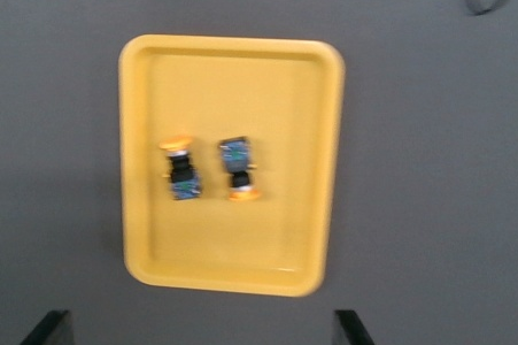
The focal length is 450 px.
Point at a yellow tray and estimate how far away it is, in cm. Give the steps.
Position in the image: (272, 92)
Edges: (219, 290), (233, 39)
Size in pixels = sqrt((233 - 219)^2 + (290 - 39)^2) = 251 px
Actual size ≈ 33.3 cm
Depth = focal length * actual size / size in pixels = 450 * 33.3 / 251 = 59.7 cm
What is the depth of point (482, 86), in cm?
53.4
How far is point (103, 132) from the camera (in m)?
0.599
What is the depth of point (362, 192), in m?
0.584
